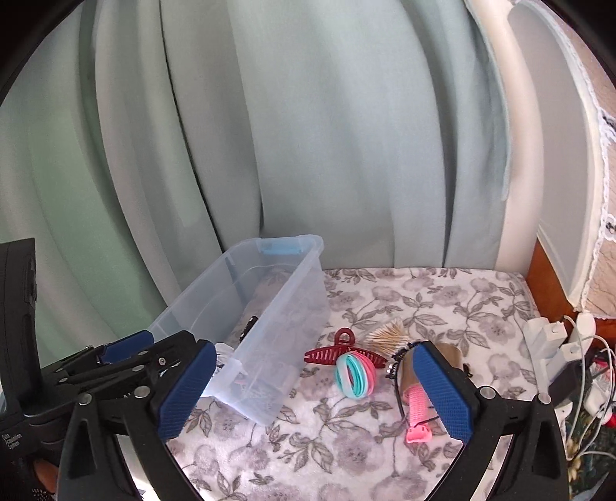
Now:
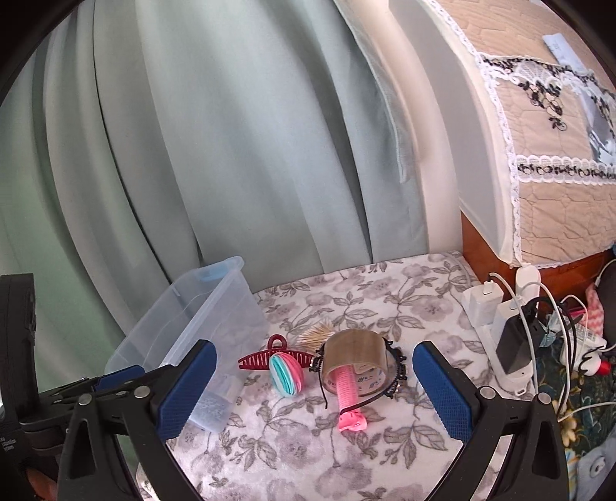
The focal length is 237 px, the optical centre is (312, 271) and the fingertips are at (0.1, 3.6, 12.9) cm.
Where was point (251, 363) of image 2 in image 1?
[318, 357]
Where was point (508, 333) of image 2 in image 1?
[565, 374]
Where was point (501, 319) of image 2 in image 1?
[561, 359]
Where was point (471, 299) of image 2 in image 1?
[540, 333]
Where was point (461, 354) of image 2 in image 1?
[517, 381]
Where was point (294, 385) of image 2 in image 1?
[367, 389]
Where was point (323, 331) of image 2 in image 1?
[395, 333]
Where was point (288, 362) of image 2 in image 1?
[365, 364]
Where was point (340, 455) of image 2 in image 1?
[400, 465]
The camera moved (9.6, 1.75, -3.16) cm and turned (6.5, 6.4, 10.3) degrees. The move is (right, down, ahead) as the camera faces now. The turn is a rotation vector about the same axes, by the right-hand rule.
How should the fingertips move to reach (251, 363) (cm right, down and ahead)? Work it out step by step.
In image 1: (318, 357)
Lens distortion: too large to triangulate
Depth ~ 34.9 cm
Right of the camera ~ -9.7 cm
Down from the camera ~ 14.7 cm
Offset = (right, down, depth) - fingertips = (-9.7, 14.7, 34.9) - (0.1, 3.6, 12.9) = (-9.8, 11.1, 22.0) cm
Between the fingers? no
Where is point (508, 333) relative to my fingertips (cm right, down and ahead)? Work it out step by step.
In image 1: (565, 374)
Lens distortion: too large to triangulate
Depth ~ 18.3 cm
Right of the camera ~ 21.2 cm
Down from the camera ~ 6.6 cm
Offset = (right, down, depth) - fingertips = (21.2, 6.6, 18.3) - (0.1, 3.6, 12.9) = (21.1, 3.0, 5.4) cm
Between the fingers? no
